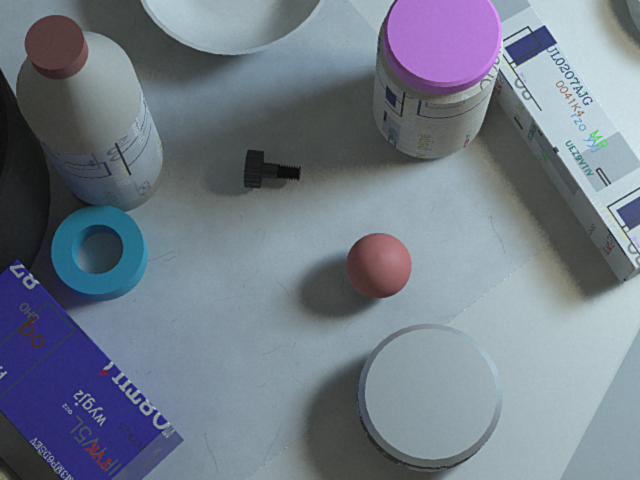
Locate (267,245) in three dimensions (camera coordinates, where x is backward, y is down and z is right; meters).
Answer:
(-0.833, 0.003, -0.033)

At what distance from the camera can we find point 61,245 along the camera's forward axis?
81.4cm

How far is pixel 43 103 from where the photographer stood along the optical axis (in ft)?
2.282

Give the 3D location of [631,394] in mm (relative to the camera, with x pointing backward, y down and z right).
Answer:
(-1512, 177, 357)

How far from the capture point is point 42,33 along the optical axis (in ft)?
2.184

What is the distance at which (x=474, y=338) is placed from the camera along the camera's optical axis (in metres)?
0.816

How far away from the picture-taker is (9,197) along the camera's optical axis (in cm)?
74.0

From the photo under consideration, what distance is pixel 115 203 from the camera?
0.819 meters

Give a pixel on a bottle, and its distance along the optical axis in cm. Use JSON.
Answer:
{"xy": [89, 114], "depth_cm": 70.0}

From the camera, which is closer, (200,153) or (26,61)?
(26,61)

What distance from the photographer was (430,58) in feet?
2.413

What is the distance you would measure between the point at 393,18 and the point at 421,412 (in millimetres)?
227

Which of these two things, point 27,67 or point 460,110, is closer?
point 27,67

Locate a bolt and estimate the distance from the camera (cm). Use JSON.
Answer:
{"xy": [265, 170], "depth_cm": 82.9}

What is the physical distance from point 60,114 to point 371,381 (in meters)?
0.237

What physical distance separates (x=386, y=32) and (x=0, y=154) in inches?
10.70

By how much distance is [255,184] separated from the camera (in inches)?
32.60

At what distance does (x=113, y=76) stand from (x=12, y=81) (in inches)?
7.35

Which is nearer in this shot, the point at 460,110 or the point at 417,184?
the point at 460,110
